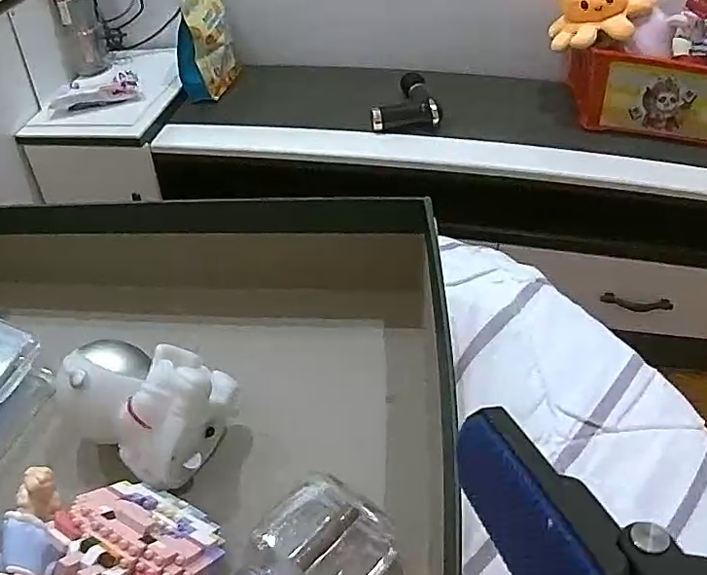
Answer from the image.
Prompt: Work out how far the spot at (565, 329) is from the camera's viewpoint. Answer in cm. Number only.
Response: 28.5

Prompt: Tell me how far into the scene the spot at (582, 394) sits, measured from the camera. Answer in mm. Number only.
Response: 257

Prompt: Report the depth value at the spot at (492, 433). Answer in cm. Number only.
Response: 10.5

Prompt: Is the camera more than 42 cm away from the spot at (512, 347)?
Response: no

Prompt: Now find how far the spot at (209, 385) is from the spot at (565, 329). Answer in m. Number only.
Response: 0.175

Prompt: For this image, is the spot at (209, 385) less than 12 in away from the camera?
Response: yes

